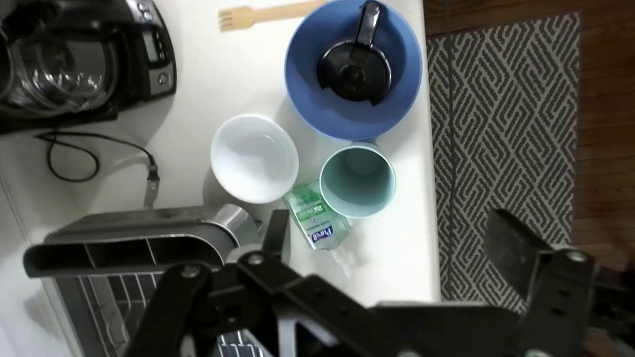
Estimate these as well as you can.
Prompt: need width of the white bowl
I need it in centimeters.
Response: 13.7 cm.

